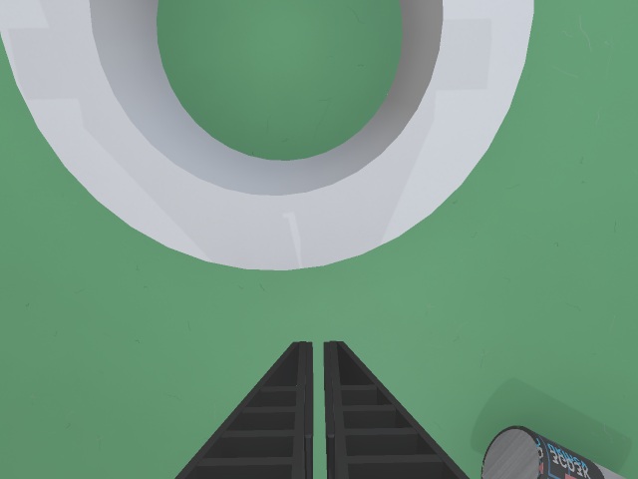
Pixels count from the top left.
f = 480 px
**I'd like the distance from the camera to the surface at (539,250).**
Depth: 17.5 cm.

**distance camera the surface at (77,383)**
Maybe 19.0 cm.

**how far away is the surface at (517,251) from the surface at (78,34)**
Straight line: 15.1 cm.

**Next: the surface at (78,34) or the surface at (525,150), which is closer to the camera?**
The surface at (78,34) is the nearer one.

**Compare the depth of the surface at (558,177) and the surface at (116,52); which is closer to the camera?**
It looks like the surface at (116,52) is nearer.

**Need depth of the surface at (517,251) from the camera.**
The surface at (517,251) sits about 17.5 cm away.

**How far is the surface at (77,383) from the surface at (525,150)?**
Straight line: 18.8 cm.

